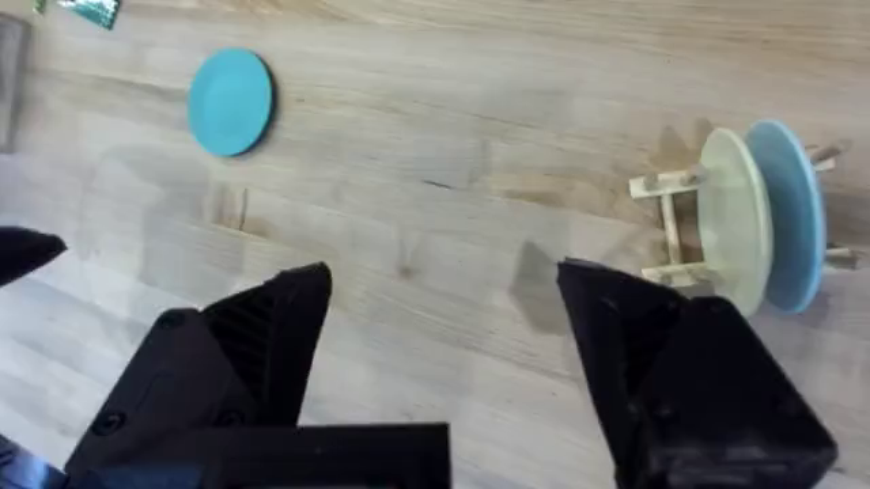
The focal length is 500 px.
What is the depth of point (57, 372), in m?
0.63
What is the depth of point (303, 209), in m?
0.50
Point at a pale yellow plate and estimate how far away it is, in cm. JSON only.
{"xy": [725, 216], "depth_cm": 30.9}
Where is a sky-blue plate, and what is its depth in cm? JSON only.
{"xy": [791, 211], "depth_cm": 26.1}
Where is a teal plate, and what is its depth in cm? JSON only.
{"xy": [230, 101], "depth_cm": 53.1}
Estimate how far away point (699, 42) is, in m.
0.37
